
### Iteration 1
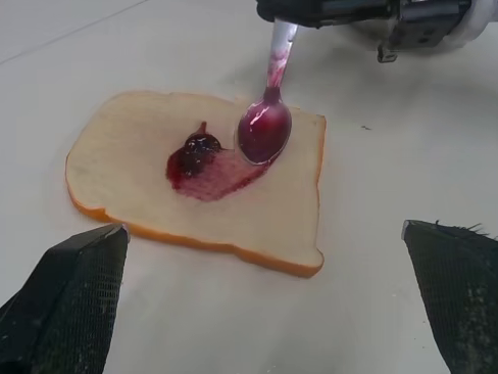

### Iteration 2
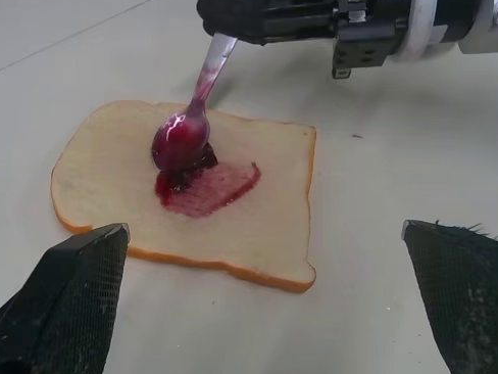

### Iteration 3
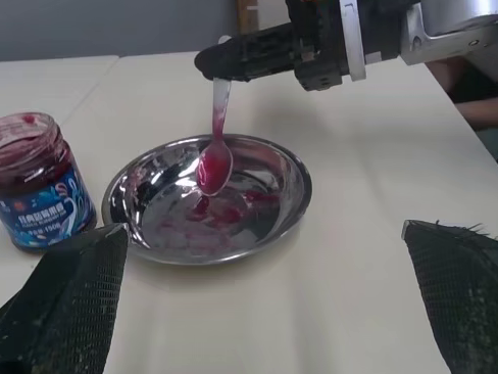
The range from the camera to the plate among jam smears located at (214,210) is 29 cm.
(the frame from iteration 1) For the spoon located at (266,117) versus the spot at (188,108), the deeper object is the spot at (188,108).
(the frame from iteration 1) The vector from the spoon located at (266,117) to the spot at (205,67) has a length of 11 cm.
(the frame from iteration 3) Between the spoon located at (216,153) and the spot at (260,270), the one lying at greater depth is the spoon located at (216,153).
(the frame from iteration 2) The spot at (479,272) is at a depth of 7 cm.
